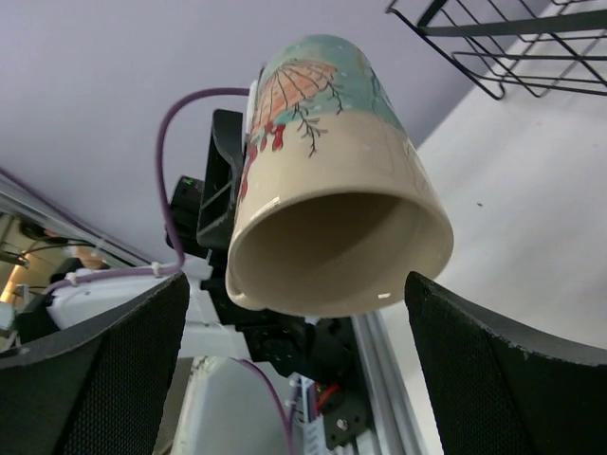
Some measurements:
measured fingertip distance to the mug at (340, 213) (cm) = 5.8
